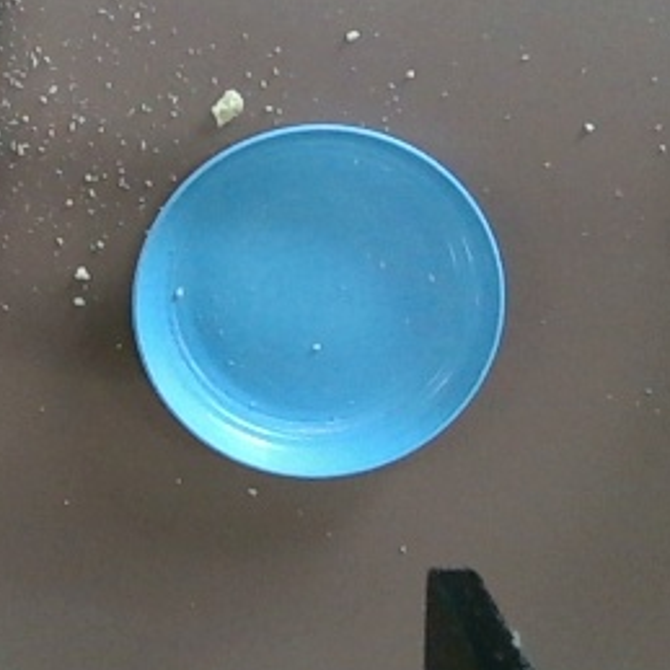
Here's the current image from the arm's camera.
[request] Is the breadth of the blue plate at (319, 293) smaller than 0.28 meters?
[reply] yes
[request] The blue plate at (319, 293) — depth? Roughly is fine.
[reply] 55 centimeters
